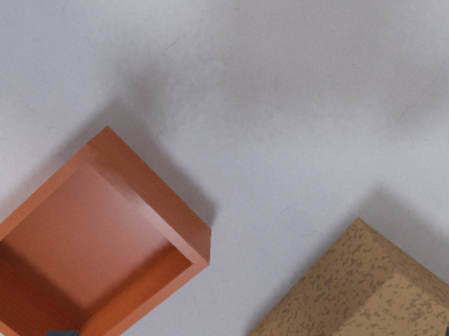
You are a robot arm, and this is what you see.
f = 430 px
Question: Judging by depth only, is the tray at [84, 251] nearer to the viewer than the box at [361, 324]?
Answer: No

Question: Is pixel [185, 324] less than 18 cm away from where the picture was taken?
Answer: No

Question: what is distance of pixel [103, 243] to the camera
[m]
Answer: 0.232 m

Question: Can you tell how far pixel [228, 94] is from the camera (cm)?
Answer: 21.0 cm

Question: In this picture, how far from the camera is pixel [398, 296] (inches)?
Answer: 7.2 in

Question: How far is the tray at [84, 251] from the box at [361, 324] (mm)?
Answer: 146 mm

